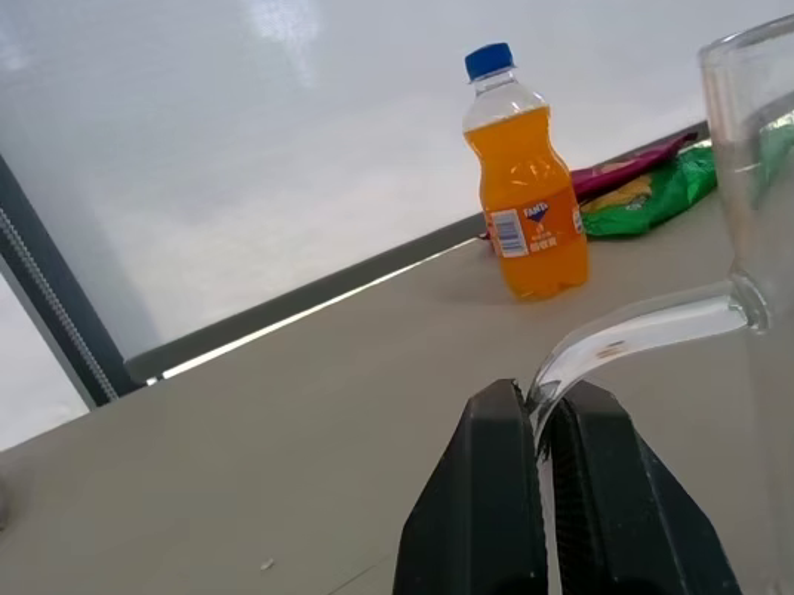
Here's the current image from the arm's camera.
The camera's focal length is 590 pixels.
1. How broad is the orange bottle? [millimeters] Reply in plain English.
The estimated width of the orange bottle is 53 millimeters.
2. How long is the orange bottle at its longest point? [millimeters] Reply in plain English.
Measured along its longest side, the orange bottle is about 162 millimeters.
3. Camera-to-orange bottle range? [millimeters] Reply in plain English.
The distance from the camera to the orange bottle is 373 millimeters.
